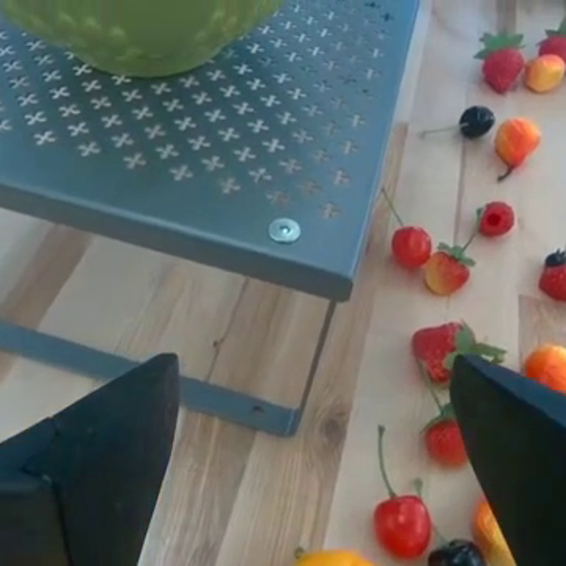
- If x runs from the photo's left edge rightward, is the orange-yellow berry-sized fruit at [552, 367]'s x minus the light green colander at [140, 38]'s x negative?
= no
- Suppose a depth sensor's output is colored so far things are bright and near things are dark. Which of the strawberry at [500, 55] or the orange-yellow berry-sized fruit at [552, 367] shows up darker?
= the orange-yellow berry-sized fruit
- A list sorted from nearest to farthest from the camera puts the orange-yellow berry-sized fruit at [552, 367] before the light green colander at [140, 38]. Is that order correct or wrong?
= wrong
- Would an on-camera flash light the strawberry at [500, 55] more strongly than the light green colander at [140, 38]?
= no
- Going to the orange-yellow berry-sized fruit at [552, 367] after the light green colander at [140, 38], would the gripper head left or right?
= right
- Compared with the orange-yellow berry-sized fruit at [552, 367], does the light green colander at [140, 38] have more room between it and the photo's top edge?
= no
